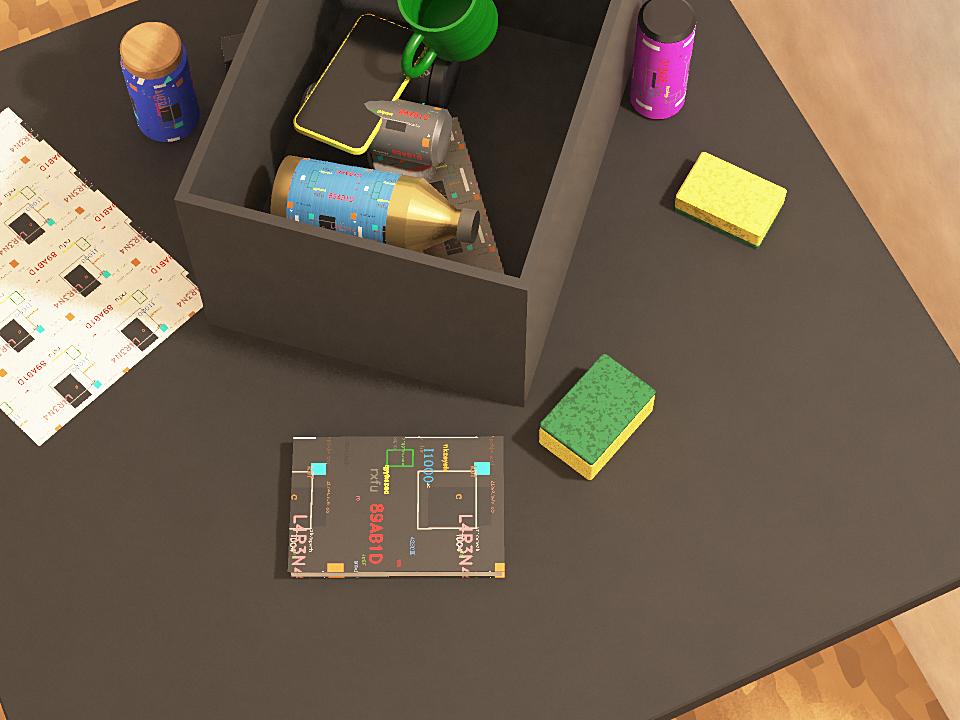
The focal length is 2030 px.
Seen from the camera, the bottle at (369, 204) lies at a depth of 178cm.
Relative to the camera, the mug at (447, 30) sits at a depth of 179cm.
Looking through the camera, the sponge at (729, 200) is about 187cm away.
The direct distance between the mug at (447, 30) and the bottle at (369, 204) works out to 17cm.
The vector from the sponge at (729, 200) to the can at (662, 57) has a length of 15cm.
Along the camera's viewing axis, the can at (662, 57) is 185cm out.
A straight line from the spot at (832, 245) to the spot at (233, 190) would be 56cm long.
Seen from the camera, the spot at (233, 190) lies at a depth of 179cm.
